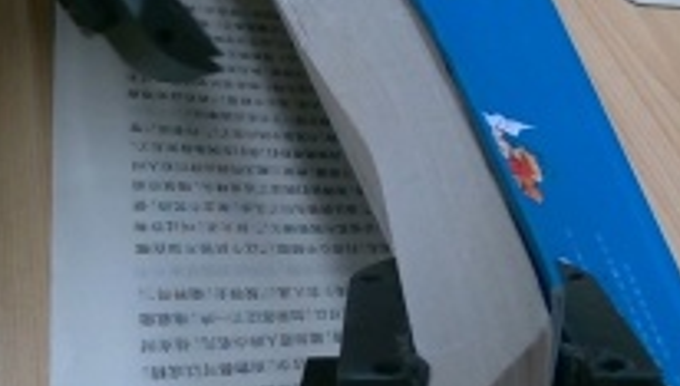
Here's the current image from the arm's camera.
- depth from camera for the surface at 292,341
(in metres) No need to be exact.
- Estimated at 0.20 metres.
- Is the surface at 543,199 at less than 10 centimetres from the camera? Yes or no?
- no
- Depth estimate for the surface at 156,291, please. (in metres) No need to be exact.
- I'd estimate 0.20 metres.
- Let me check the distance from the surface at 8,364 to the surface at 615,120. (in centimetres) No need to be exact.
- I get 23 centimetres.
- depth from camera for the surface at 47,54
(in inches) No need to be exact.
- I'd say 9 inches.
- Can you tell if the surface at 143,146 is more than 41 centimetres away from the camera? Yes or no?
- no
